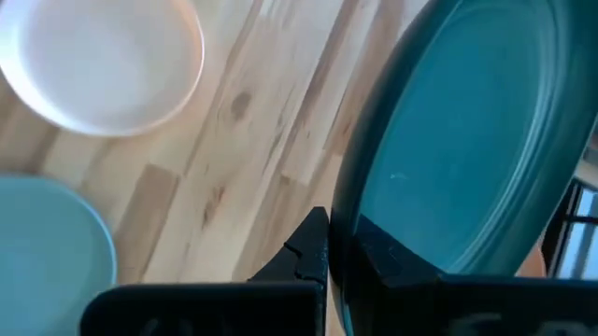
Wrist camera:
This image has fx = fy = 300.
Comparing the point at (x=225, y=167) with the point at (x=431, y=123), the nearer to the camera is the point at (x=431, y=123).
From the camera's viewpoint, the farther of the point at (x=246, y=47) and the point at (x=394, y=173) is the point at (x=246, y=47).
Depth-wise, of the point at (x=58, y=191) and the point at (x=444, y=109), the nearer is the point at (x=444, y=109).
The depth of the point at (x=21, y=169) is 300 mm.
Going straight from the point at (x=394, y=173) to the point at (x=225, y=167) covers 254 mm.
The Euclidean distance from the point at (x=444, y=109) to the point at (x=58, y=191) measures 348 mm.
